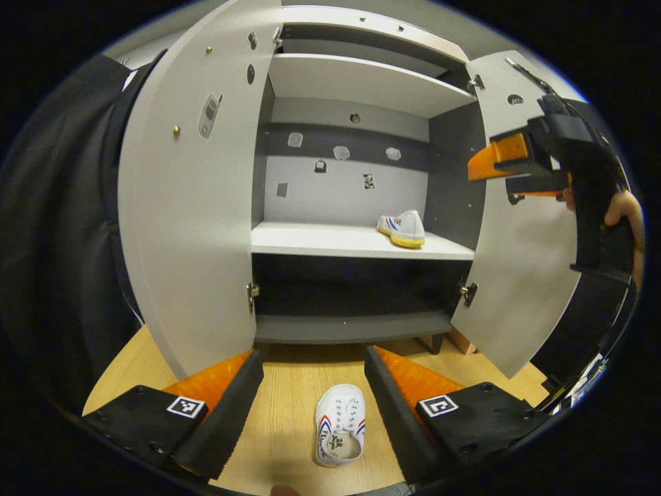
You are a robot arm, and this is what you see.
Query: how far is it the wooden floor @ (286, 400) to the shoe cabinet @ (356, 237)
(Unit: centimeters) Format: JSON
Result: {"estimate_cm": 40.4}
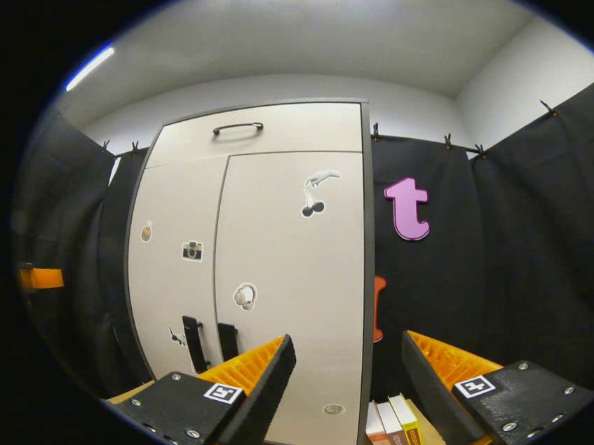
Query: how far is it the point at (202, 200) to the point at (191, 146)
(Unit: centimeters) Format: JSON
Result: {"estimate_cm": 17.0}
